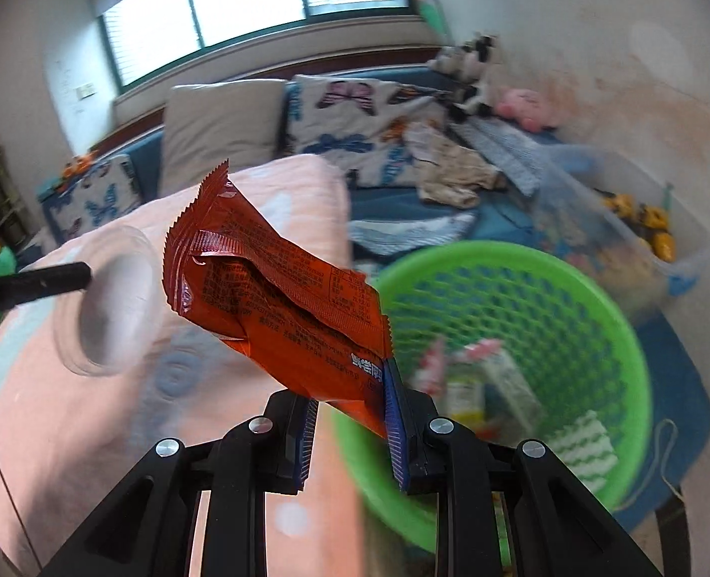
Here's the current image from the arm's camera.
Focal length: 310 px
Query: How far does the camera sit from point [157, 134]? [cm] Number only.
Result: 101.1
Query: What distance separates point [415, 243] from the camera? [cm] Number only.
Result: 73.7
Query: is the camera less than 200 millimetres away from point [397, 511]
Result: Yes
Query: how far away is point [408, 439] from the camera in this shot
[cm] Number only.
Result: 7.5
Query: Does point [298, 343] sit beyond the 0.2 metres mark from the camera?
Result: No
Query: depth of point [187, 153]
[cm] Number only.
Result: 96.6
